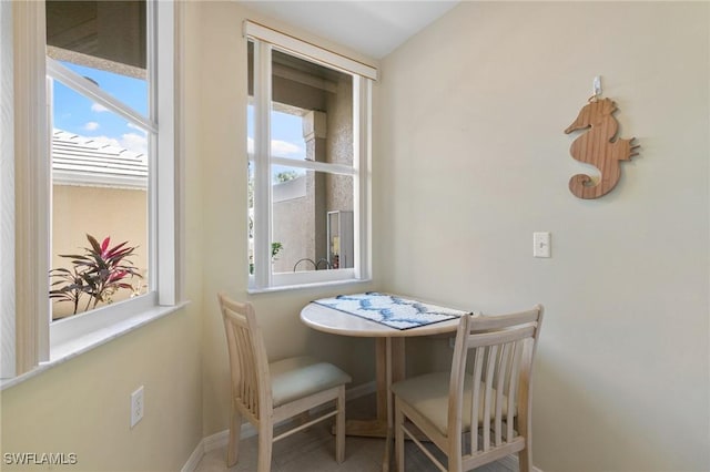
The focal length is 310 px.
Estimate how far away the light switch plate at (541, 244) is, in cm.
157.6
